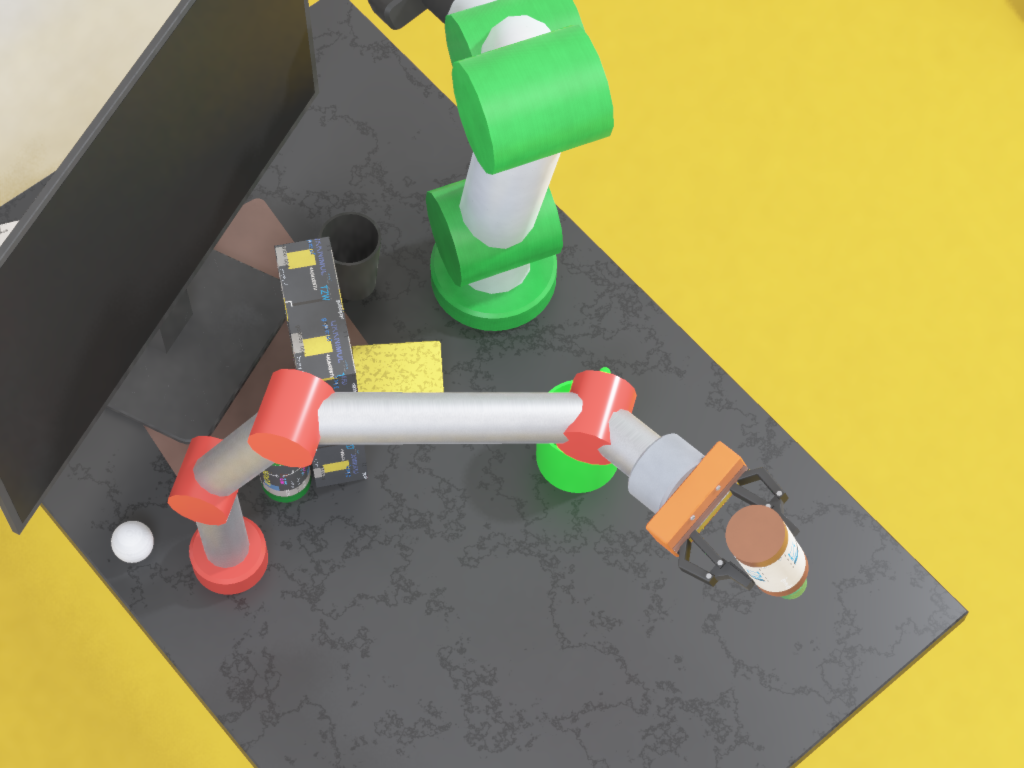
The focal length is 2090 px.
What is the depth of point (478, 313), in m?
2.26
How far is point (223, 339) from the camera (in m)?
2.26
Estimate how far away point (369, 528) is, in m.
2.17
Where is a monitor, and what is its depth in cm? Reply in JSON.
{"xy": [145, 244], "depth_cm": 205.3}
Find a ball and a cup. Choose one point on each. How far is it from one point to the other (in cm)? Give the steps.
Ball: pixel (132, 541), depth ≈ 211.8 cm
Cup: pixel (354, 252), depth ≈ 229.9 cm
Difference in the image plane ≈ 37.1 cm
Depth difference = 229.9 - 211.8 = 18.1 cm
Straight-line distance = sqrt(difference in the image plane^2 + depth difference^2) = sqrt(37.1^2 + 18.1^2) = 41.3 cm
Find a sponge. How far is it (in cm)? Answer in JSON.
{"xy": [399, 367], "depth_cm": 223.2}
